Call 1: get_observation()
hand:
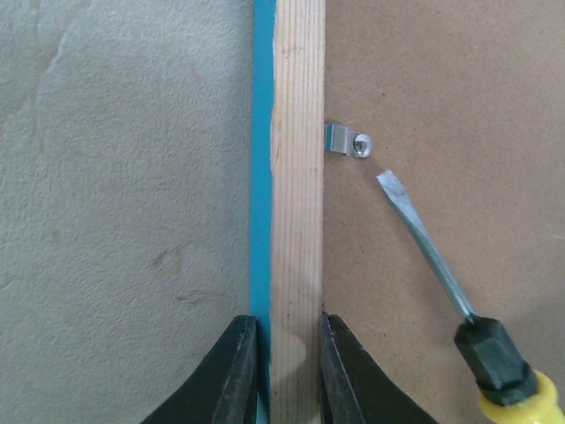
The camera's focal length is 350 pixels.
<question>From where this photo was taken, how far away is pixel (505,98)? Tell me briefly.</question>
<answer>12.7 cm.</answer>
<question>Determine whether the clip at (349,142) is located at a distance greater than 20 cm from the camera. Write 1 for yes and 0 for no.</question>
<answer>0</answer>
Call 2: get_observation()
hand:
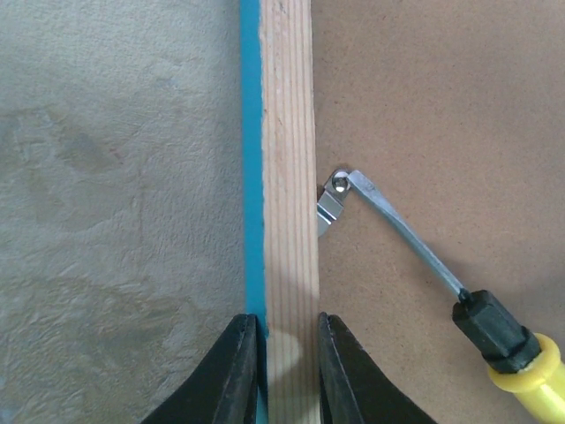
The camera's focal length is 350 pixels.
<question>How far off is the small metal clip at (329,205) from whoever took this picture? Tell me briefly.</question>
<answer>Depth: 10.1 cm.</answer>
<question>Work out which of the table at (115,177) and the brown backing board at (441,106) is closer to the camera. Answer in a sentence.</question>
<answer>That would be the table.</answer>
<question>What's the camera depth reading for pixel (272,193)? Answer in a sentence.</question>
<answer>Its depth is about 8.6 cm.</answer>
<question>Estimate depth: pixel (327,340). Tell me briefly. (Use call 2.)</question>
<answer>Looks like 7.7 cm.</answer>
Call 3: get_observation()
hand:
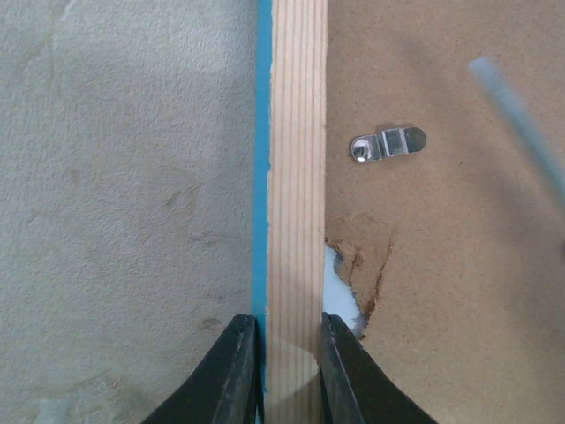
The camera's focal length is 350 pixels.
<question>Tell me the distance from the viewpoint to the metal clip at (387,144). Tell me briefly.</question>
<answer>Roughly 9.9 cm.</answer>
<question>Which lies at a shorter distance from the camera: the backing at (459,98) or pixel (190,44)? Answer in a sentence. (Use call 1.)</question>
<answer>The closer one is pixel (190,44).</answer>
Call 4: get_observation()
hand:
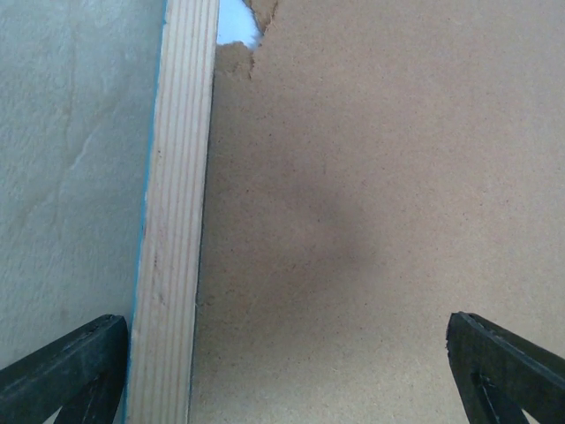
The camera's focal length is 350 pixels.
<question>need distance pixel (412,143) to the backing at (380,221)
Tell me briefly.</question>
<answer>Best guess: 4.0 cm.</answer>
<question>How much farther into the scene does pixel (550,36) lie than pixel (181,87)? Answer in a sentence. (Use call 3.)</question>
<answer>That's about 2.2 cm.</answer>
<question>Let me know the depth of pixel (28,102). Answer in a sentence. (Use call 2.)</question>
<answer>The depth is 8.5 cm.</answer>
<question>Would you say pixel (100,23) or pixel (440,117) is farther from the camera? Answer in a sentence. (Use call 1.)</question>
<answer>Pixel (440,117) sits farther back.</answer>
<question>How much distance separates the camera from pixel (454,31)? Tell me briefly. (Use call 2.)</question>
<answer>12.1 cm or so.</answer>
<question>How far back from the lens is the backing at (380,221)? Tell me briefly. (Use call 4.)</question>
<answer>Maybe 13.7 cm.</answer>
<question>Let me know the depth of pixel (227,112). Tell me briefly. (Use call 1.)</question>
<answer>10.1 cm from the camera.</answer>
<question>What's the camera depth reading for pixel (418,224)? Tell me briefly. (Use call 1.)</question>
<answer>Approximately 10.9 cm.</answer>
